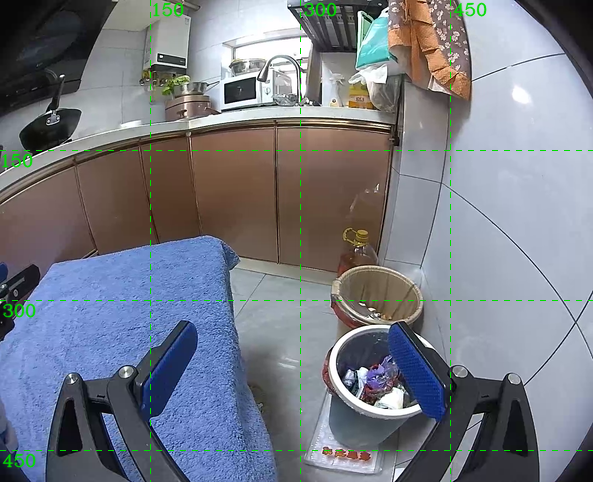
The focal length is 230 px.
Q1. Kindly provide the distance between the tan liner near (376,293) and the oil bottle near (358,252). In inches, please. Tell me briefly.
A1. It's about 6.9 in.

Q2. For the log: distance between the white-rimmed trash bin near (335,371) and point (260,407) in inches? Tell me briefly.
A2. It's about 14.2 in.

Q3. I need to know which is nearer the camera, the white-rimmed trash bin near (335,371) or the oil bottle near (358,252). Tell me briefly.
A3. The white-rimmed trash bin is in front.

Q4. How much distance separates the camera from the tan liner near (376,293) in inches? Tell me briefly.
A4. About 31.0 in.

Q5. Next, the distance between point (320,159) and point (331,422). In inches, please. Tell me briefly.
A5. approx 35.0 in

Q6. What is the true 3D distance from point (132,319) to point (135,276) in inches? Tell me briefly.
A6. The distance is about 5.2 in.

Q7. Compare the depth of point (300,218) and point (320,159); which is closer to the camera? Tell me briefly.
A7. Point (320,159) sits closer.

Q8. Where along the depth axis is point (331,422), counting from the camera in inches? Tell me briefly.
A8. 19.3 in or so.

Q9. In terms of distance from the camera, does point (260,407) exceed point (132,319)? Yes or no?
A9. Yes

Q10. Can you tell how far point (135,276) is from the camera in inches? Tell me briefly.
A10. Looks like 15.2 in.

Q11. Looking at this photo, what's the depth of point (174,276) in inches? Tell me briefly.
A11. Approximately 15.3 in.

